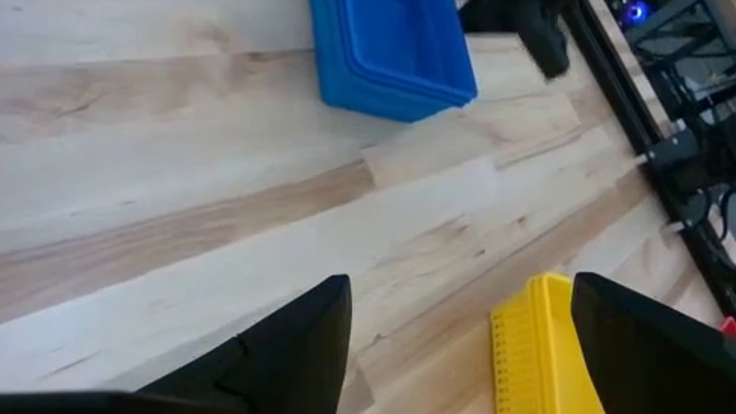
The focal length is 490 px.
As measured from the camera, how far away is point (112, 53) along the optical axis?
0.311 m

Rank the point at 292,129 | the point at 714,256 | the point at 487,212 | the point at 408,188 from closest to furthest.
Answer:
1. the point at 292,129
2. the point at 408,188
3. the point at 487,212
4. the point at 714,256

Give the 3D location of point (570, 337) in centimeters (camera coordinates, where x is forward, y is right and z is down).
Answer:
(43.0, 18.6, 12.0)

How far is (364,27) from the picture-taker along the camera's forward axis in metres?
0.431

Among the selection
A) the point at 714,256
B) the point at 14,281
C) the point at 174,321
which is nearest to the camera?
the point at 14,281

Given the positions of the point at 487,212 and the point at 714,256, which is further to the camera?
the point at 714,256

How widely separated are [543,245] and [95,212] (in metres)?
0.375

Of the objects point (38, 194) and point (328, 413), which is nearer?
point (328, 413)

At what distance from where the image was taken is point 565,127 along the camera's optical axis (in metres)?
0.580

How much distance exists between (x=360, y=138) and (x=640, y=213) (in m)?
0.425

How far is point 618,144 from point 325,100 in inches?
18.18

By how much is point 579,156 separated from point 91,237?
509 mm

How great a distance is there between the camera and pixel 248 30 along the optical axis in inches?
14.66

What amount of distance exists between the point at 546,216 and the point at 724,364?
0.452 m

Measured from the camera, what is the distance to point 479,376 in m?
0.368

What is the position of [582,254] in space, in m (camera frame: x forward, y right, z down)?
(0.502, 0.230, 0.051)

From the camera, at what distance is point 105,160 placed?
0.935ft

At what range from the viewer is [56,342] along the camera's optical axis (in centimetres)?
24.3

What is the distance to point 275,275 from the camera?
0.312 meters

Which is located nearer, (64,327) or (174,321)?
(64,327)

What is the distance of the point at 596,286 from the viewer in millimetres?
93

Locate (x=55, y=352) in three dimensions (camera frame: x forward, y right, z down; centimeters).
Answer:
(24.2, -14.5, 6.8)

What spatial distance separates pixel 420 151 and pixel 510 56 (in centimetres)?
23.0
